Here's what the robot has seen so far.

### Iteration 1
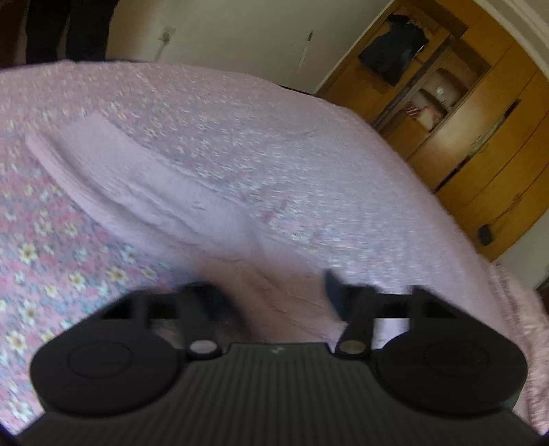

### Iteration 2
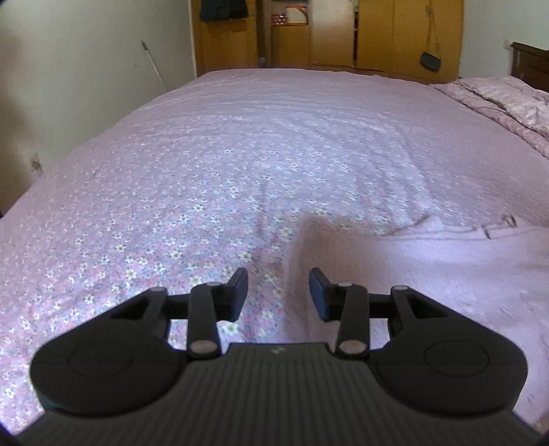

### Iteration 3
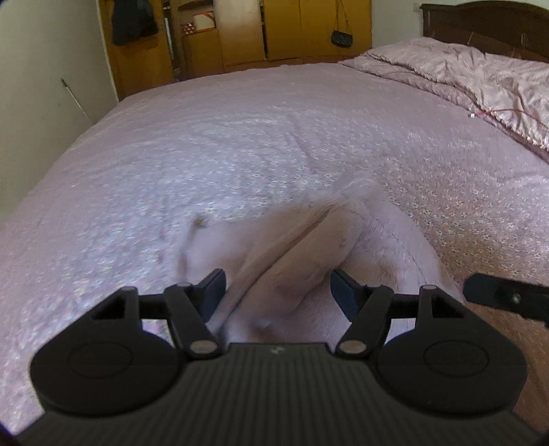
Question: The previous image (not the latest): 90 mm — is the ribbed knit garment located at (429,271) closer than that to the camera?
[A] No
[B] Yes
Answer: [A] No

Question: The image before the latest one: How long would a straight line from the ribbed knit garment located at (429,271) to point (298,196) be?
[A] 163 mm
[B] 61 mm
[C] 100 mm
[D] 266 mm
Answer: [A] 163 mm

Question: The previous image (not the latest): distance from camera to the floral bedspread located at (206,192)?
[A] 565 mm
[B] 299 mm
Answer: [B] 299 mm

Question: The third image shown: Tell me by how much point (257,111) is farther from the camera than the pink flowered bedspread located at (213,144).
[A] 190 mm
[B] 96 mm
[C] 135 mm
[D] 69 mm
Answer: [C] 135 mm

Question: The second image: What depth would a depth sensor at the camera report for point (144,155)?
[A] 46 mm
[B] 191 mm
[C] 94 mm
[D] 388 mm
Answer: [D] 388 mm

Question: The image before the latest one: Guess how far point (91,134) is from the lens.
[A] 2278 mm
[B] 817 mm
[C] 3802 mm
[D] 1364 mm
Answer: [D] 1364 mm

